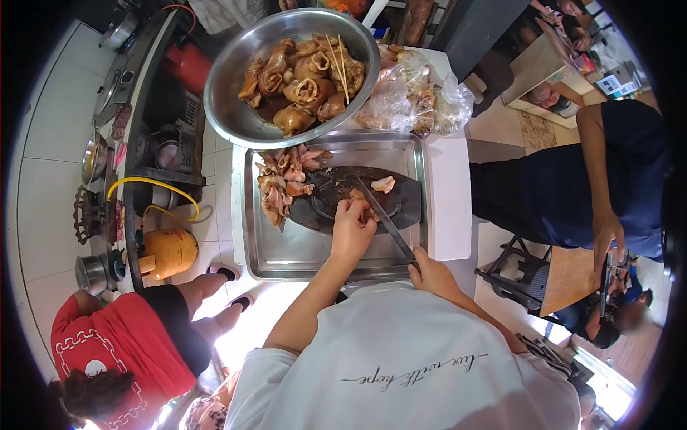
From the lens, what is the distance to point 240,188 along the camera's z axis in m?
0.488

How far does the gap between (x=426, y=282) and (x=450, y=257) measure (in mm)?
178

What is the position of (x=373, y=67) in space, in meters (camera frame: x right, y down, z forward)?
(0.062, -0.316, 0.356)

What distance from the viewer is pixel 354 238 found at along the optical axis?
1.279 feet

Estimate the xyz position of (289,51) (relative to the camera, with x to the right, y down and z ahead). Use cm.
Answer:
(-13.3, -42.8, 40.8)

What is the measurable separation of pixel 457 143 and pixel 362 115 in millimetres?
247

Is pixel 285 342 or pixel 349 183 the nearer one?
pixel 285 342

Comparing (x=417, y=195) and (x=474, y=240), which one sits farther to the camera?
(x=474, y=240)

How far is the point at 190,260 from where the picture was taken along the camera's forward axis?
3.957 feet

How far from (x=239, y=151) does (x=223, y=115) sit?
0.106 meters

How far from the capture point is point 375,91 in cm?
38.4

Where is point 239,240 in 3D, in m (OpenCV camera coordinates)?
(-0.253, 0.039, 0.492)

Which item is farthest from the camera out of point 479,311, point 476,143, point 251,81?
point 476,143

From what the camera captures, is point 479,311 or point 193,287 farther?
point 193,287

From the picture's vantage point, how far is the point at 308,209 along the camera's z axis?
483 mm

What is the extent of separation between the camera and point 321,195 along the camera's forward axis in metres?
0.480

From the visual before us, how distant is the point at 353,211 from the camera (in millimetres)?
402

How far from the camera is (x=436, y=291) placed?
34.3cm

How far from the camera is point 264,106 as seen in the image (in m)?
0.485

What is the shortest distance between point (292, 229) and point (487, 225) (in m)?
1.321

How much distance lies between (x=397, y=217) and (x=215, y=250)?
4.122 ft

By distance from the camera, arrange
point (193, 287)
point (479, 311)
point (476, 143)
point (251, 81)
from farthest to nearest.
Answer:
point (476, 143), point (193, 287), point (251, 81), point (479, 311)

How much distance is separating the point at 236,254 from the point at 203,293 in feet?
2.045
